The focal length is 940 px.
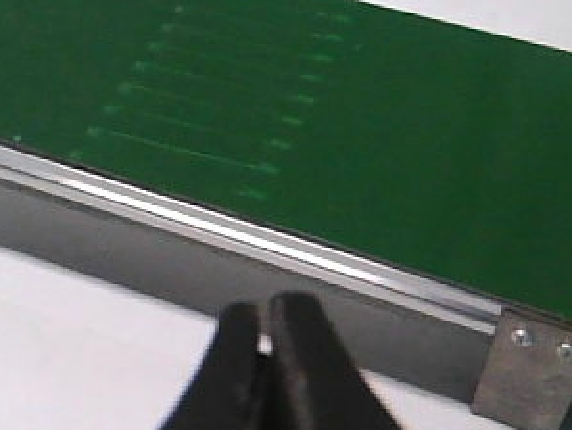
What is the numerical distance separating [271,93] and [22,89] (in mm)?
105

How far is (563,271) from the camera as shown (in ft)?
1.15

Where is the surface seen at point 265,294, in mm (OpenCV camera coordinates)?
(-8, 32, 385)

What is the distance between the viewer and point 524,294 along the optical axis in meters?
0.34

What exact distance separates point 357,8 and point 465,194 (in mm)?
118

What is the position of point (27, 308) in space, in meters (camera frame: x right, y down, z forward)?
(-0.110, 0.039, 0.407)

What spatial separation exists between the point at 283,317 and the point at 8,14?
0.35 metres

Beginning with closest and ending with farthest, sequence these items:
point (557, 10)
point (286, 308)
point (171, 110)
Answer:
point (286, 308) → point (171, 110) → point (557, 10)

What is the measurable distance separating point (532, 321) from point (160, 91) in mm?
175

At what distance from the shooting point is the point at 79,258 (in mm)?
411

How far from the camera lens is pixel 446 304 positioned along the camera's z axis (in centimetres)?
35.1

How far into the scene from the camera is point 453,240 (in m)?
0.36

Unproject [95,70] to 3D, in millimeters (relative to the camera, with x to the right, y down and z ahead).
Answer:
(-83, -62, 402)

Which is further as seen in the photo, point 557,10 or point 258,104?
point 557,10

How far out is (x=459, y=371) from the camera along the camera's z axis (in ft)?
1.24

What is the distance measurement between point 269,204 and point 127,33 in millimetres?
116

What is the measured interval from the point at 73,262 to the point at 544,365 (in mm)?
199

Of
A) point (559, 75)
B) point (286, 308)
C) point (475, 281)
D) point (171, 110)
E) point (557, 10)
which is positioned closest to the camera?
point (286, 308)

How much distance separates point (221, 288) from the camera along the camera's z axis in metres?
0.39

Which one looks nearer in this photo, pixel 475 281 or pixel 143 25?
pixel 475 281

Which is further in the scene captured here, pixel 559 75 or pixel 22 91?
pixel 559 75

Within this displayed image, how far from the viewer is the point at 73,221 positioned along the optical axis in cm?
39.6

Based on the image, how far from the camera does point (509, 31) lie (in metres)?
0.54
